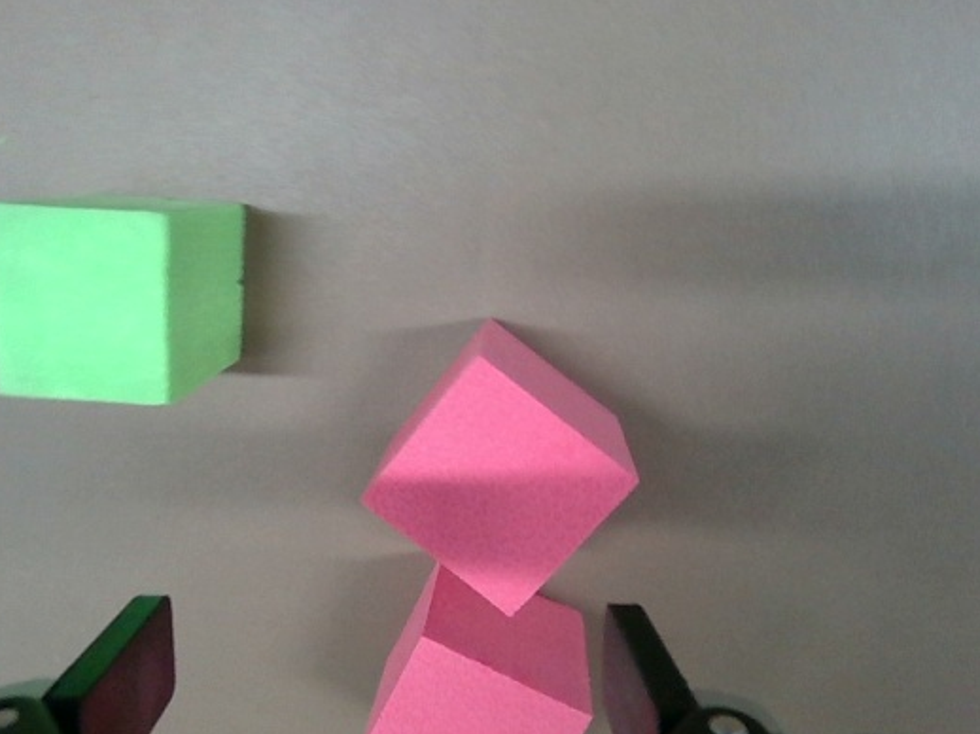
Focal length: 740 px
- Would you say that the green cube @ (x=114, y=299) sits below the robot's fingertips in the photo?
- No.
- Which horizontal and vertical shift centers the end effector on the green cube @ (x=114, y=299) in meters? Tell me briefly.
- 0.085 metres left and 0.076 metres up in the gripper's frame.
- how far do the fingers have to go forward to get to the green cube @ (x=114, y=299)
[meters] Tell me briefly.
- Approx. 0.060 metres.
